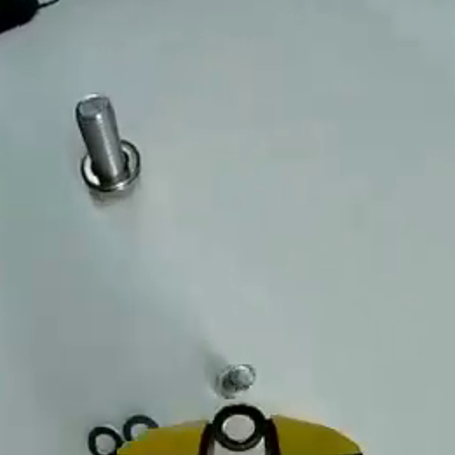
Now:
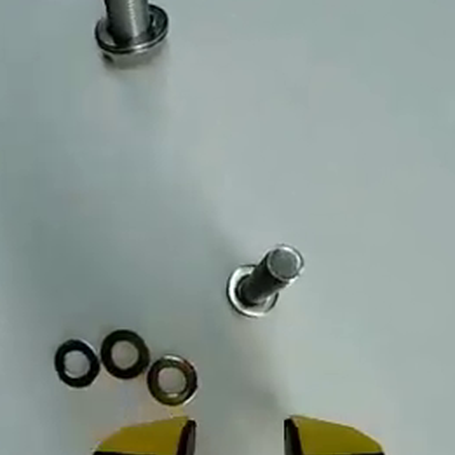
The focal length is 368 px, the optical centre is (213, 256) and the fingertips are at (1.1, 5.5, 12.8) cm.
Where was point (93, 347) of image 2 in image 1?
[116, 430]
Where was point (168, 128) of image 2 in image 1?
[151, 253]
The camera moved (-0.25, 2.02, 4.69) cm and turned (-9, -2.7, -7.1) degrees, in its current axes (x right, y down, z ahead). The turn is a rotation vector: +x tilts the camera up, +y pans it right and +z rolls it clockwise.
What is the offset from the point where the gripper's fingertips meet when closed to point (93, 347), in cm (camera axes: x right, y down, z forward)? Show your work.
Same point in image 1: (116, 430)
Lens distortion: too large to triangulate
Estimated depth ≈ 14.1 cm
Right of the camera ≈ -4.9 cm
Down from the camera ≈ 3.7 cm
Offset = (right, down, depth) - fingertips = (-4.9, 3.7, 14.1) - (1.1, 5.5, 12.8) = (-6.0, -1.8, 1.3) cm
Between the fingers? no
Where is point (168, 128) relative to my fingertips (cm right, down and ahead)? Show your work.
Same point in image 1: (151, 253)
Lens distortion: too large to triangulate
Estimated depth ≈ 16.2 cm
Right of the camera ≈ -2.1 cm
Down from the camera ≈ -6.0 cm
Offset = (right, down, depth) - fingertips = (-2.1, -6.0, 16.2) - (1.1, 5.5, 12.8) = (-3.2, -11.5, 3.4) cm
Between the fingers? no
